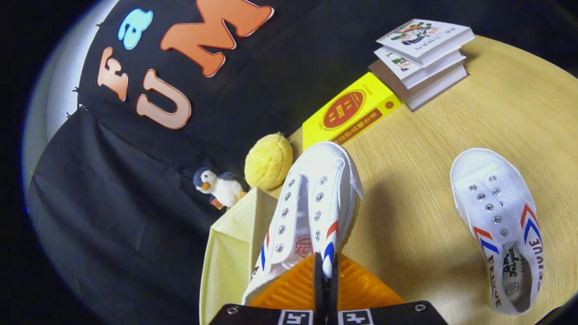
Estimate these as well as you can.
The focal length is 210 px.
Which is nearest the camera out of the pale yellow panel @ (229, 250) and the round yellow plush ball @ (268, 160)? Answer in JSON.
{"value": "pale yellow panel"}
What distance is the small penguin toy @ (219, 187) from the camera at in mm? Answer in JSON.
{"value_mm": 740}
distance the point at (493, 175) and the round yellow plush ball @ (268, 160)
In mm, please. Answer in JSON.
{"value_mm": 486}
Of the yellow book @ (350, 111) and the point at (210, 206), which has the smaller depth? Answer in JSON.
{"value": "yellow book @ (350, 111)"}
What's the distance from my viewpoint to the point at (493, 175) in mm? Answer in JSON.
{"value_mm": 142}
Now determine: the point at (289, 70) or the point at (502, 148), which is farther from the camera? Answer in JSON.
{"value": "point at (289, 70)"}
